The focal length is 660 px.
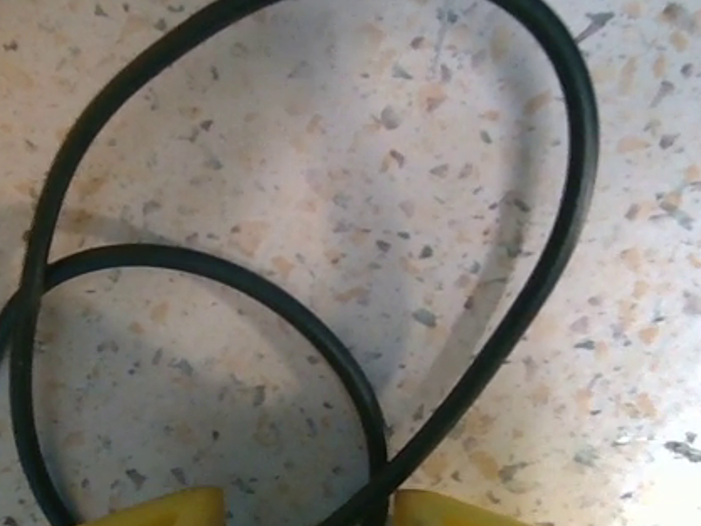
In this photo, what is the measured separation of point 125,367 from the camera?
3.76 inches

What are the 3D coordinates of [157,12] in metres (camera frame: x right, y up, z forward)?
(-0.027, 0.035, 0.090)

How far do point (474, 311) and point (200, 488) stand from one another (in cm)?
4.4

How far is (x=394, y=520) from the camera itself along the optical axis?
0.300 ft

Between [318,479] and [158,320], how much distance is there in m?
0.033

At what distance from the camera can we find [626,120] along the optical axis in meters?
0.084

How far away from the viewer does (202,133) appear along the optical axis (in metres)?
0.091

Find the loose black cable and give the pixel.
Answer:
(587, 135)

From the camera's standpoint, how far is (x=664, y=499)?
0.289 ft

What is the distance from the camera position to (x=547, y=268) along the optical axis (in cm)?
8.3

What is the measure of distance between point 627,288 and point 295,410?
47mm

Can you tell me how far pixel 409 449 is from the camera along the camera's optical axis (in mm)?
88

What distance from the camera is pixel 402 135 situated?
8.7 centimetres

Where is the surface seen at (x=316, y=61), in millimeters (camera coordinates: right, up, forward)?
(-5, 27, 88)
